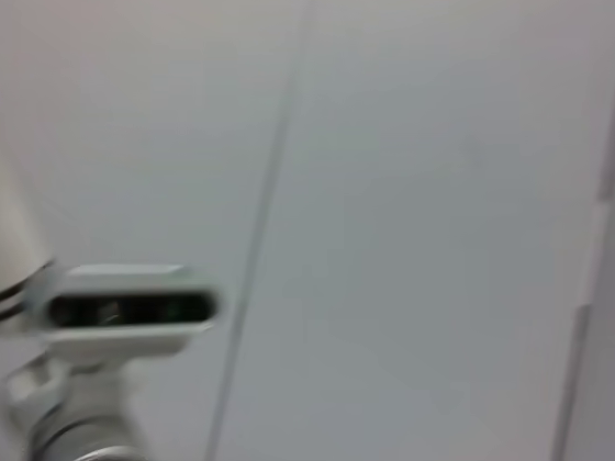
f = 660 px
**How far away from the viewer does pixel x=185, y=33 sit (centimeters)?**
75.0

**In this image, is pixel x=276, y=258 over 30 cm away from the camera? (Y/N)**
Y.

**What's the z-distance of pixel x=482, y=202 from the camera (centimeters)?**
80.1

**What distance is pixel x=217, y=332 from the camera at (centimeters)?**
74.9

